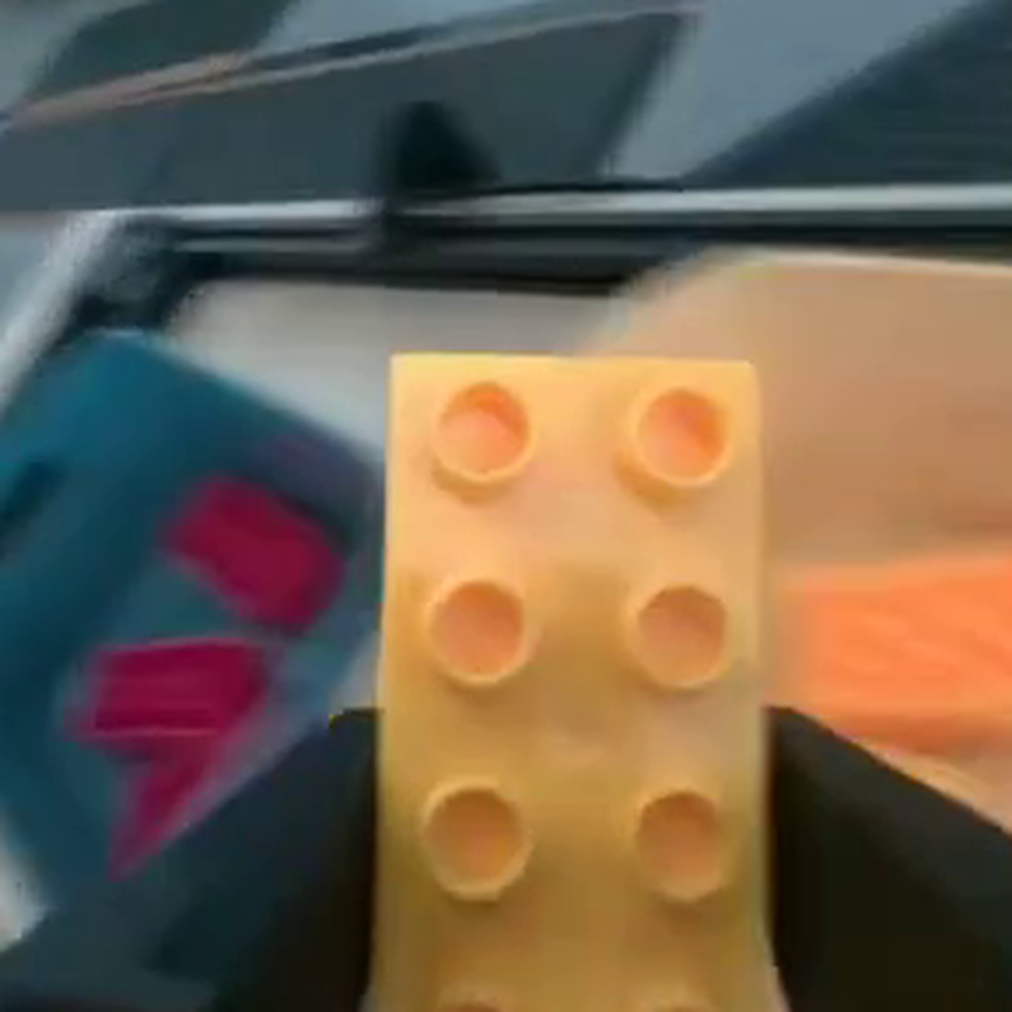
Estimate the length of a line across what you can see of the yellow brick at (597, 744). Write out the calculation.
True size: about 3.1 cm
Opposite edges: (383, 744), (761, 744)
Apparent size = 761 - 383 = 378 px
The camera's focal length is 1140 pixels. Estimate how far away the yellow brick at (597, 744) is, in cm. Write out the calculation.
Depth = focal length * true size / apparent size = 1140 * 3.1 / 378 = 9.3 cm
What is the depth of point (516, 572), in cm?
9.5
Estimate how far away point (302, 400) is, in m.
0.43
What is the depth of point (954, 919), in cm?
6.9
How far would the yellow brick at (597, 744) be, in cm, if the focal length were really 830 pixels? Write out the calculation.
Depth = focal length * true size / apparent size = 830 * 3.1 / 378 = 6.8 cm
